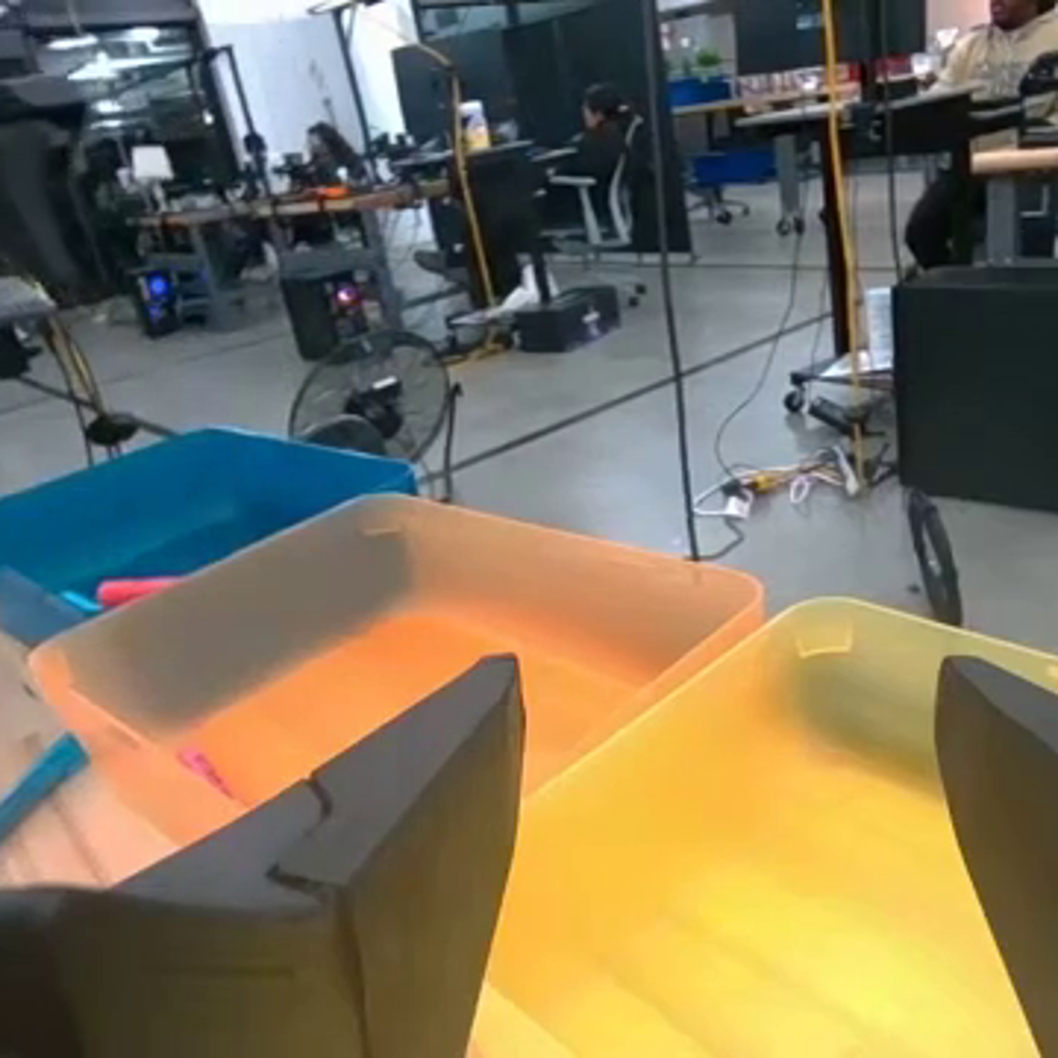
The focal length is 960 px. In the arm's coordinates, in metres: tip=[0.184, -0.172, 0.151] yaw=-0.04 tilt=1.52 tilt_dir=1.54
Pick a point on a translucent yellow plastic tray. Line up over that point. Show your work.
Translucent yellow plastic tray: pixel (745, 915)
Where the gripper would land: below the image
Error right in the image ≈ -0.001 m
Error up in the image ≈ 0.133 m
Image right, in the arm's axes = (cos(yaw), sin(yaw)) = (cos(-0.04), sin(-0.04)) = (0.999, -0.040)
Image up, in the arm's axes = (-sin(yaw), cos(yaw)) = (0.040, 0.999)
Move = error right × image right + error up × image up = -0.001 × (0.999, -0.040) + 0.133 × (0.040, 0.999) = (0.004, 0.133) m
Goal = tip + move = (0.184, -0.172) + (0.004, 0.133) = (0.188, -0.039) m
Distance to move = √(0.004² + 0.133²) = 0.133 m
Lined up to begin with (within 0.02 m)? 0.133 ≥ 0.02, so no
